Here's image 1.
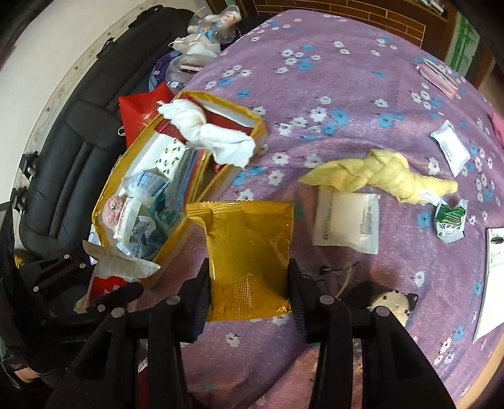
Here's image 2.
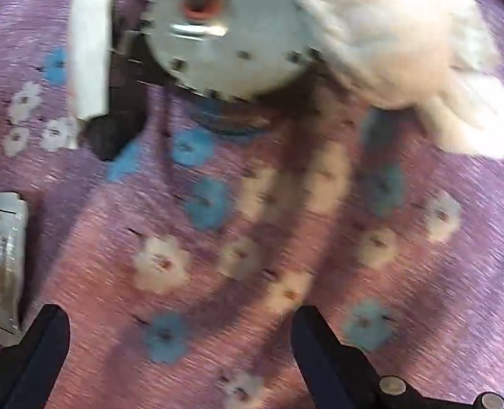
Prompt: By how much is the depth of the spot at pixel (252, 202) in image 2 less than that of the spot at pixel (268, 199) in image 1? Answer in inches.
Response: 3.1 inches

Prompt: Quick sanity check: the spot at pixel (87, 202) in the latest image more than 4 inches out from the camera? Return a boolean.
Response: true

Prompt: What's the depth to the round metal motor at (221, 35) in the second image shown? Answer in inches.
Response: 4.3 inches

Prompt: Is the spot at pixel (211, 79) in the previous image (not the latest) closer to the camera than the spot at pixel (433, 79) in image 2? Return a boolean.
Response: false

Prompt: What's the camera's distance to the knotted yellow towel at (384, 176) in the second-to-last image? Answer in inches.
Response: 6.4 inches

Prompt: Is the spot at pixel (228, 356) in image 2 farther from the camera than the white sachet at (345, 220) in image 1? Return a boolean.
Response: false

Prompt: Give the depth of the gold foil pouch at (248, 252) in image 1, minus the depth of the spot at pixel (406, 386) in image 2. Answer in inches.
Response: 1.1 inches

